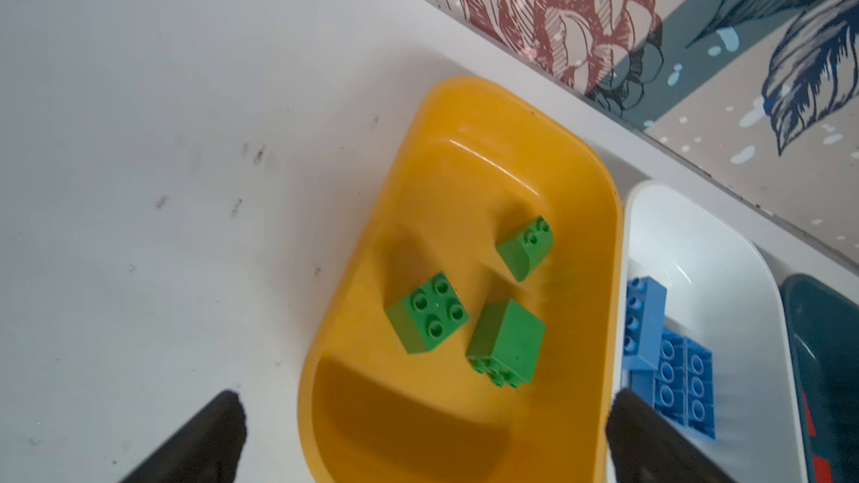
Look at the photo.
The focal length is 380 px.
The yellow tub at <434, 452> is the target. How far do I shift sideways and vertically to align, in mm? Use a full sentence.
The gripper is lined up with the yellow tub once it moves 8 millimetres right and 147 millimetres down.
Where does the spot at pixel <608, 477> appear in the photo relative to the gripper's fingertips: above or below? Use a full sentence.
In the photo, the spot at pixel <608, 477> is below the gripper's fingertips.
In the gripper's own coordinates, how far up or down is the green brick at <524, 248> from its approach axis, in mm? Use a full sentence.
For the arm to point straight at the green brick at <524, 248>, its up/down shift in the gripper's frame is 68 millimetres down.
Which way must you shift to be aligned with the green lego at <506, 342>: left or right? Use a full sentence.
The green lego at <506, 342> is positioned to the gripper's right.
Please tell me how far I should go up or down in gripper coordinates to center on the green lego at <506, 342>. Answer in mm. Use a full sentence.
In the gripper's frame, the vertical correction needed to align with the green lego at <506, 342> is 98 millimetres down.
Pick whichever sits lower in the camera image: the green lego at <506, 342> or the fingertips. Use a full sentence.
In the camera image, the fingertips appear lower than the green lego at <506, 342>.
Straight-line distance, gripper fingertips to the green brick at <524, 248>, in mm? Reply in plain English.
Distance from the fingertips to the green brick at <524, 248>: 191 millimetres.
